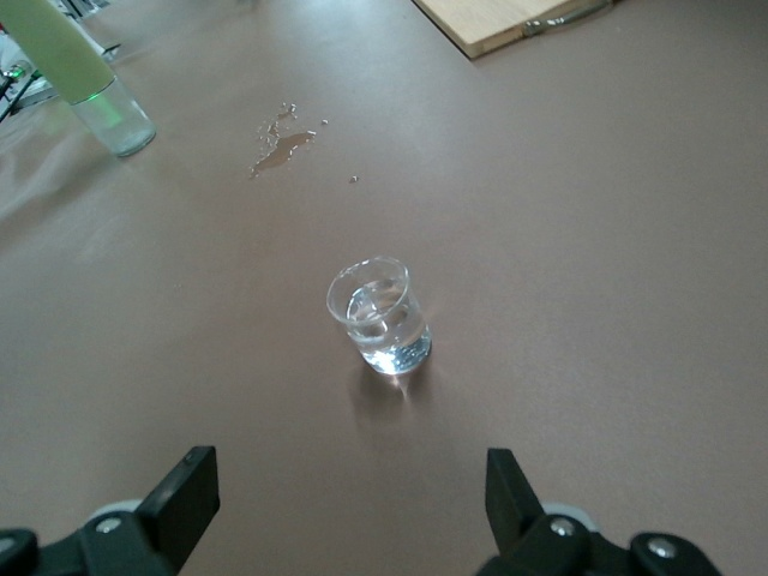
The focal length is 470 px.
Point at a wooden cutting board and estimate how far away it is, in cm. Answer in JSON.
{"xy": [478, 24], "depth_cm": 51.6}
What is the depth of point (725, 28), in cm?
39.9
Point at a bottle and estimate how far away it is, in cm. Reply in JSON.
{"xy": [49, 39], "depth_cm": 54.0}
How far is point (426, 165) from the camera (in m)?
0.407
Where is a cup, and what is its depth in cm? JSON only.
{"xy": [390, 329], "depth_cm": 25.3}
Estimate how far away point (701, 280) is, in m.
0.257
